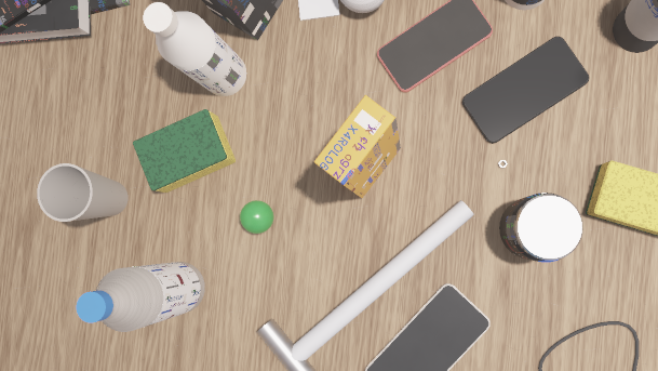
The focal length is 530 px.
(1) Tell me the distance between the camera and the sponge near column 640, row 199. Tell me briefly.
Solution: Close to 0.598 m.
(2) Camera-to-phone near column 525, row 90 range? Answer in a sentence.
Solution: It's about 0.659 m away.
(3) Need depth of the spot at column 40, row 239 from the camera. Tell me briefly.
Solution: Roughly 0.755 m.
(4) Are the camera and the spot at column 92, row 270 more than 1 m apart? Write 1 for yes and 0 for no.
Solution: 0
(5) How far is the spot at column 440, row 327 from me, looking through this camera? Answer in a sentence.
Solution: The depth is 0.648 m.
